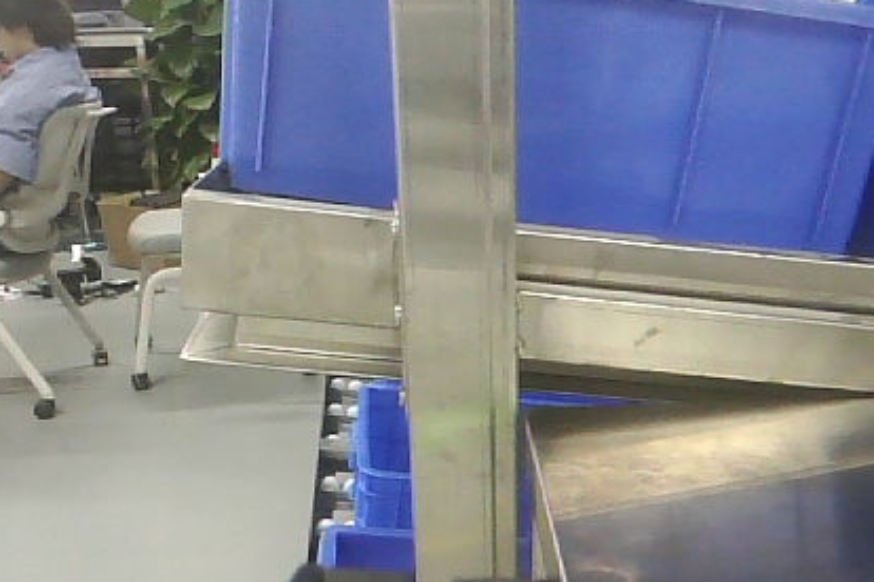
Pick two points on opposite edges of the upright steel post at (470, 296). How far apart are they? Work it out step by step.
Real size ≈ 6.5 cm
Edges: (399, 297), (515, 296)
Apparent size = √((515 - 399)² + (297 - 296)²) = 116 px
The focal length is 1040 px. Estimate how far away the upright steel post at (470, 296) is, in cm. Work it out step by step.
Depth = focal length × real size / apparent size = 1040 × 6.5 / 116 = 58.3 cm
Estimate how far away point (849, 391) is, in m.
0.627
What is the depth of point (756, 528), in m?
0.471
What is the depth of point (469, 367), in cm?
58.9
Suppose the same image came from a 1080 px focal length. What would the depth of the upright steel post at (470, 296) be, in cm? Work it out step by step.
Depth = focal length × real size / apparent size = 1080 × 6.5 / 116 = 60.5 cm
